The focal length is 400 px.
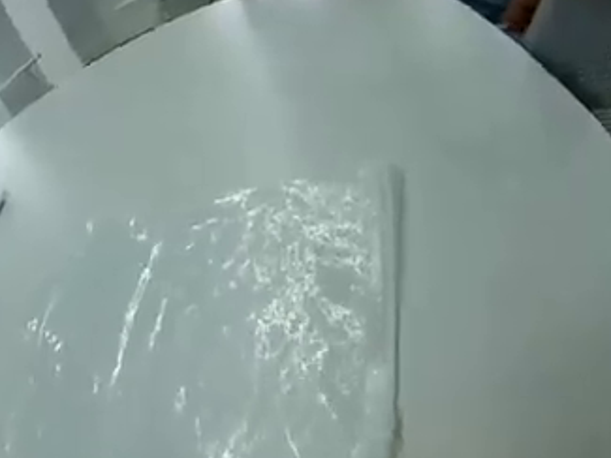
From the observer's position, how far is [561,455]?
0.098m

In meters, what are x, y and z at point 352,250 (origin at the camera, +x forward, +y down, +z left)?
(0.181, 0.010, -0.021)

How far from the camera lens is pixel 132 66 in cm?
53.8

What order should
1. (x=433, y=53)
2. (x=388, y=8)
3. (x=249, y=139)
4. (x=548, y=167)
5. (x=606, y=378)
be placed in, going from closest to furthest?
(x=606, y=378) < (x=548, y=167) < (x=249, y=139) < (x=433, y=53) < (x=388, y=8)

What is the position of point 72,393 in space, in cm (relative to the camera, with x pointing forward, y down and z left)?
(17.7, 8.0, 13.1)

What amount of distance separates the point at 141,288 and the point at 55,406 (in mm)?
86

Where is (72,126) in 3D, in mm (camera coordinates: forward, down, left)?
(457, -149, 313)

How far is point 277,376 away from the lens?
151 mm

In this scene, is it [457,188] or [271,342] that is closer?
[271,342]

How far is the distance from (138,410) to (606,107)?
33.4cm

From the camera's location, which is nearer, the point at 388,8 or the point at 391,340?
the point at 391,340

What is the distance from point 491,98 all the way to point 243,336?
0.212 m

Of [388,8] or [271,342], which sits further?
[388,8]

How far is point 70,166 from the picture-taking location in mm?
365

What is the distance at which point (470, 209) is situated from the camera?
178 millimetres

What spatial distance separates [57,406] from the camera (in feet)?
0.573

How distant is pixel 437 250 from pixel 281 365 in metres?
0.083

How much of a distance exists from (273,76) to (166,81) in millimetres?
161

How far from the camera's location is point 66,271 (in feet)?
0.807

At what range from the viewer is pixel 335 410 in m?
0.135

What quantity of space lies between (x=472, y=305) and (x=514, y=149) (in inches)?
4.13

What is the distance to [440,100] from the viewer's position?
24.5 cm

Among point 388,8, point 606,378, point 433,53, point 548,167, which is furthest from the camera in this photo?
point 388,8
